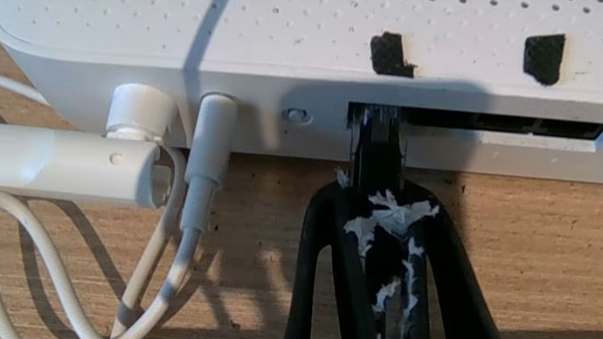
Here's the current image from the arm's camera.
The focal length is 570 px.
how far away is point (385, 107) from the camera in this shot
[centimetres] 11.7cm
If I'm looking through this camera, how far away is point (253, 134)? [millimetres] 131mm
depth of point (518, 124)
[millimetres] 120mm
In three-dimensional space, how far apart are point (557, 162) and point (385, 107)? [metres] 0.045m
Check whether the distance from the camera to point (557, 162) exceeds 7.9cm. yes
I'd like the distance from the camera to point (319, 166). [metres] 0.139m
